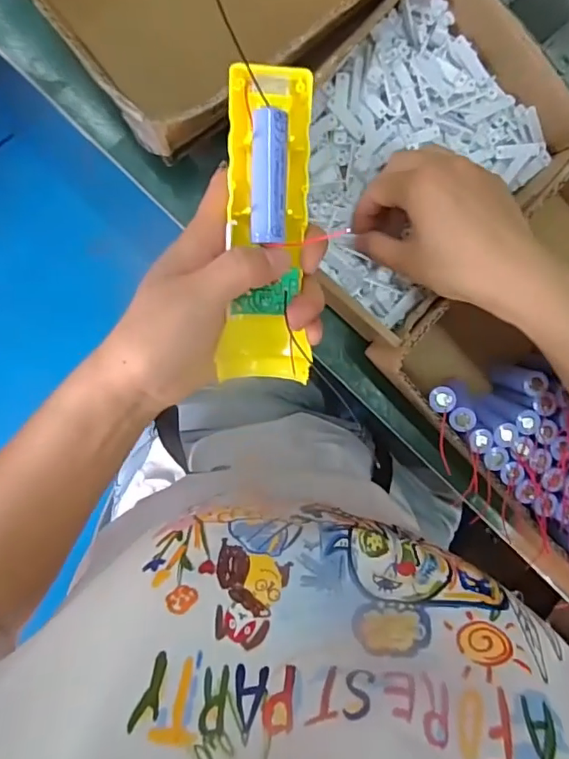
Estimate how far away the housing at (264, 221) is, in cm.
27.5
